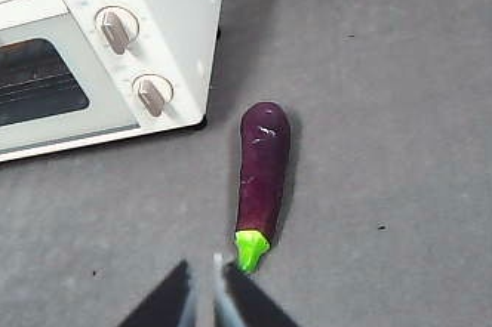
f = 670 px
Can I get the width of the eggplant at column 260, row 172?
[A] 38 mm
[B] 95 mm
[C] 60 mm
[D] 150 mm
A
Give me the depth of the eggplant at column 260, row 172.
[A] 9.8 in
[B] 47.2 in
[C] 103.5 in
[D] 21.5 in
D
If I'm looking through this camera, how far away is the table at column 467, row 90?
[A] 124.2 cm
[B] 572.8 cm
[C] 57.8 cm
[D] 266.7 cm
C
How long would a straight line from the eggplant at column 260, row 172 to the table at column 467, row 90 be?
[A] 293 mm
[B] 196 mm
B
